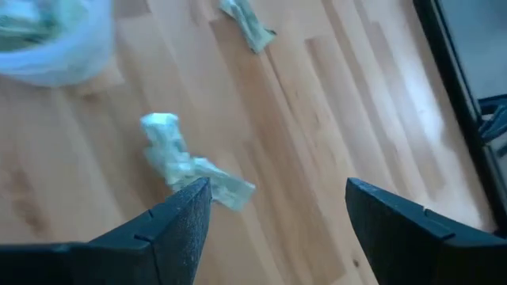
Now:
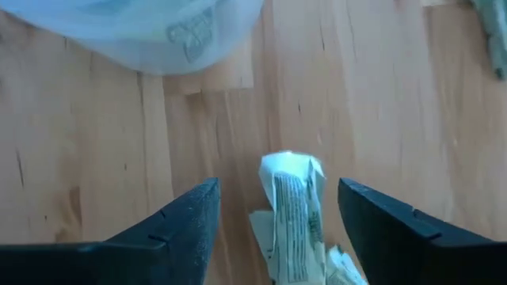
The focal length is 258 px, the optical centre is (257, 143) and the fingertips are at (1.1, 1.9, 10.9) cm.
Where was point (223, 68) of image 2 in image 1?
[101, 75]
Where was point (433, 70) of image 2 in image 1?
[222, 55]
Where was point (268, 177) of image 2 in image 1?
[147, 127]
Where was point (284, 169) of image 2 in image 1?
[155, 122]
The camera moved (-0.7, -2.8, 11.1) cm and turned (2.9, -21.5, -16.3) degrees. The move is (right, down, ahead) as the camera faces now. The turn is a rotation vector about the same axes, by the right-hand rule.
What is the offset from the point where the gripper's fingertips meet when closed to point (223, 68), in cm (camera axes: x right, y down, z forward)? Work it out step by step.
Same point in image 1: (101, 75)
Lens distortion: small
Corrected for the turn = (101, 75) rotated by (-2.9, 21.5, 16.3) degrees = (232, 73)
Shift in x = 232 - 223 = 9 px, too small to triangulate
Depth by eye ≈ 12.5 cm
Right of the camera = (x - centre x) * depth / focal length = (223 - 257) * 12.5 / 258 = -1.6 cm
Down from the camera = (y - centre y) * depth / focal length = (68 - 143) * 12.5 / 258 = -3.6 cm
From the fingertips = (right, down, depth) - fingertips = (-1.6, -3.6, 12.5) - (1.1, 1.9, 10.9) = (-2.7, -5.5, 1.6) cm
Between the fingers? no
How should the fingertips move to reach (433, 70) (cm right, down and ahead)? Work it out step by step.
Same point in image 1: (222, 55)
Lens distortion: small
Corrected for the turn = (222, 55) rotated by (-2.9, 21.5, 16.3) degrees = (344, 74)
Shift in x = 344 - 433 = -89 px
Pixels from centre = 344 - 257 = 87 px
Depth = (focal length * move right - pixels from centre * move ahead) / shift = (258 * (-0.7) - 87 * 11.1) / (-89) = (-180.6 - 965.7) / (-89) = -1146.3 / (-89) = 12.9 cm
Right of the camera = (x - centre x) * depth / focal length = (433 - 257) * 12.9 / 258 = 8.8 cm
Down from the camera = (y - centre y) * depth / focal length = (70 - 143) * 12.9 / 258 = -3.7 cm
From the fingertips = (right, down, depth) - fingertips = (8.8, -3.7, 12.9) - (1.1, 1.9, 10.9) = (7.7, -5.6, 2.0) cm
Between the fingers? no
